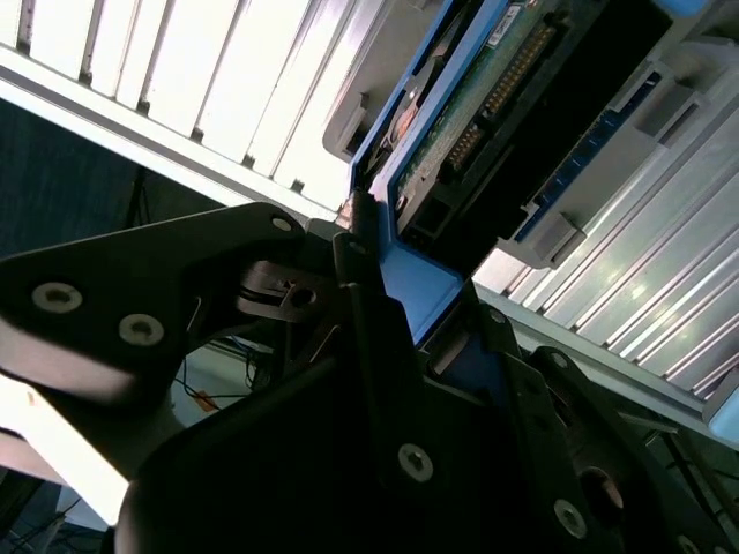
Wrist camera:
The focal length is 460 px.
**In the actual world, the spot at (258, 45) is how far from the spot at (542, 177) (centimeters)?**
~25.0 cm

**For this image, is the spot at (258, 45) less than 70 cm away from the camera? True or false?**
true

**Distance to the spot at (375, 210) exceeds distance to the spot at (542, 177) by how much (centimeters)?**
~3.5 cm

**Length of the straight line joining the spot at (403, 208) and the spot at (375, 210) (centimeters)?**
~1.7 cm

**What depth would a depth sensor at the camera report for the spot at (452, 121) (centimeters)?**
~12.9 cm

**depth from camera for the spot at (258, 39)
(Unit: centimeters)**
~29.6 cm

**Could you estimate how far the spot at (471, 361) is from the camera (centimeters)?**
~11.2 cm

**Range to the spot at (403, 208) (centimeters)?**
~13.6 cm

